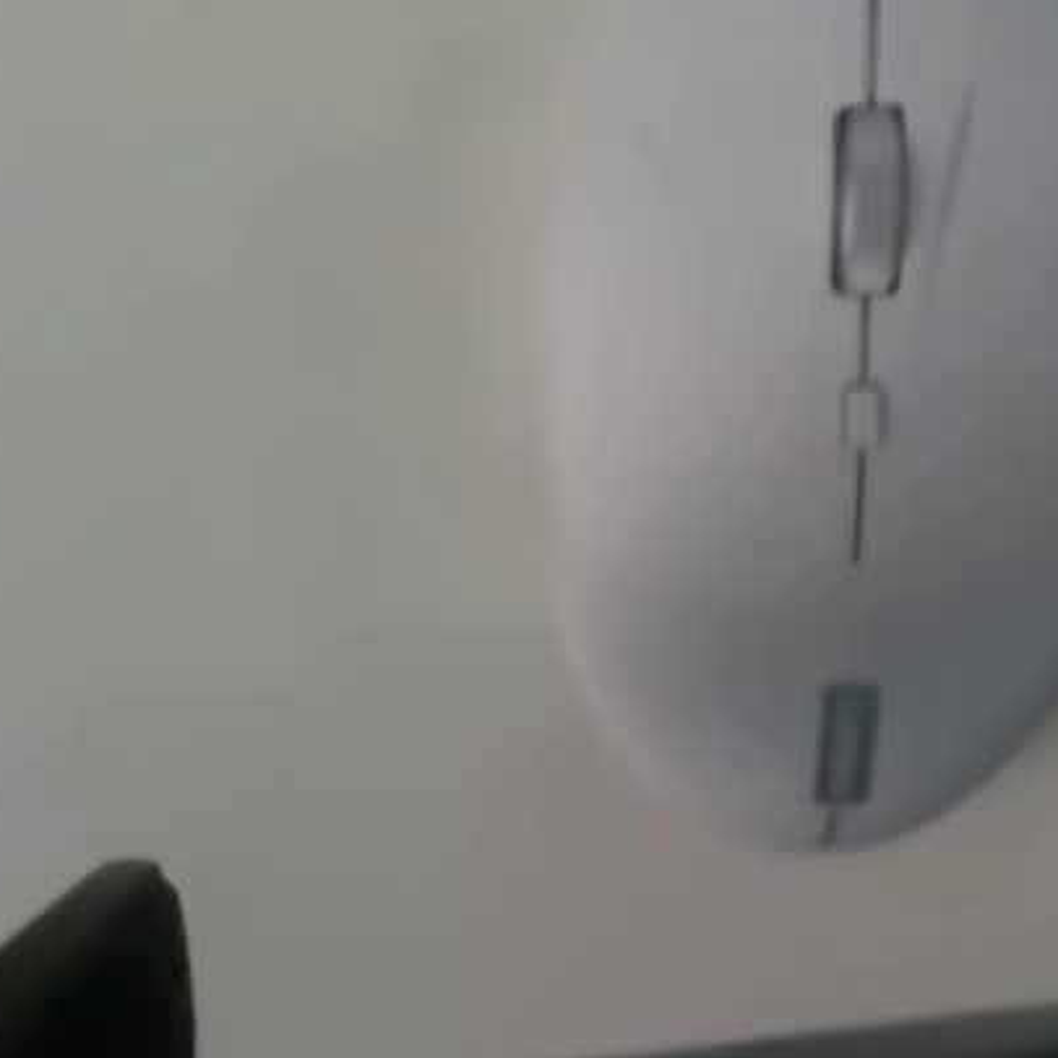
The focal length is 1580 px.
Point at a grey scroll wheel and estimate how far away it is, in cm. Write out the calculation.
Pixel: (869, 233)
Edge pixels: (867, 296), (874, 106)
Span in pixels = √((874 − 867)² + (296 − 106)²) = 190 px
Real span ≈ 1.7 cm
Distance = focal length × real span ÷ span in pixels = 1580 × 1.7 ÷ 190 = 14.1 cm
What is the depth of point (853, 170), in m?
0.145
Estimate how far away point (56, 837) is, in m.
0.210
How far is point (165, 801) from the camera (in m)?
0.208
